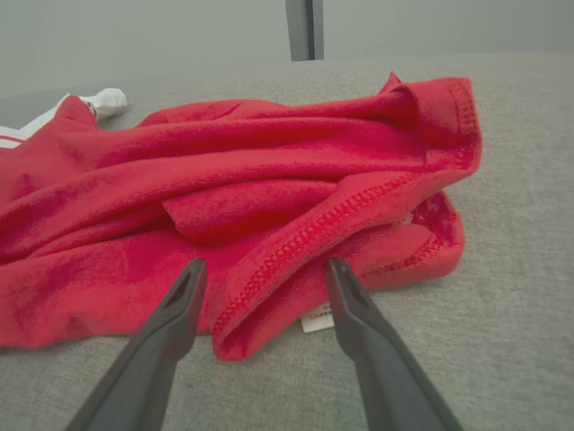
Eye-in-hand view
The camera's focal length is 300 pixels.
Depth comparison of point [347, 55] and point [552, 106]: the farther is point [347, 55].
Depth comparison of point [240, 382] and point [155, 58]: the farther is point [155, 58].
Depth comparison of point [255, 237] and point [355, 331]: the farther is point [255, 237].
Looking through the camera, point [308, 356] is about 11 cm away.
